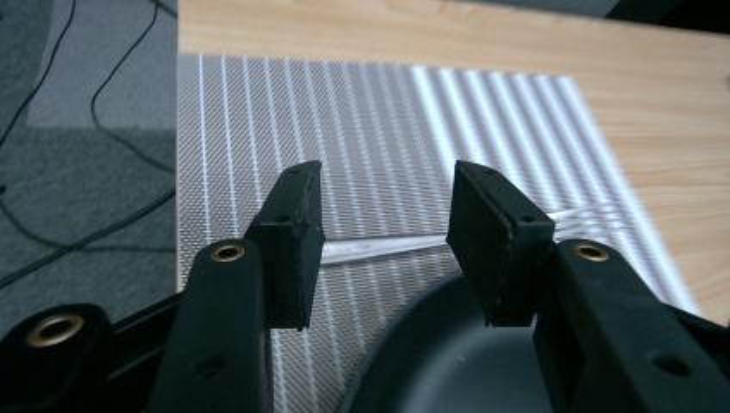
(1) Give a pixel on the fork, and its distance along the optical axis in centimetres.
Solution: (x=388, y=248), 20.2 cm
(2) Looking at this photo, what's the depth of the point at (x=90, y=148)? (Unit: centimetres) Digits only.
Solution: 84.1
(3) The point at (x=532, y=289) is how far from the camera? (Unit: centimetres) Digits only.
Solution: 8.4
